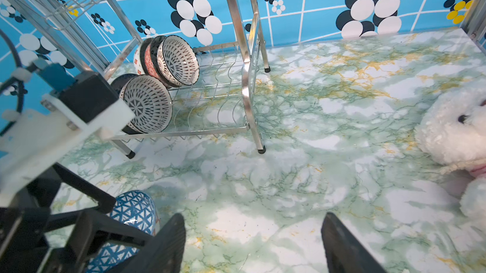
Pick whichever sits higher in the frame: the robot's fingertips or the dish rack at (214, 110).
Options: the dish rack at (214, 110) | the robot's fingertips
the dish rack at (214, 110)
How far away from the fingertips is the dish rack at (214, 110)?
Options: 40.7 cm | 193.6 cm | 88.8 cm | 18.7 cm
40.7 cm
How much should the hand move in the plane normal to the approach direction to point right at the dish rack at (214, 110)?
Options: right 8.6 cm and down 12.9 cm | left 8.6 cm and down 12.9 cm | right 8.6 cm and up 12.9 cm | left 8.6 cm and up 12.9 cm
left 8.6 cm and down 12.9 cm
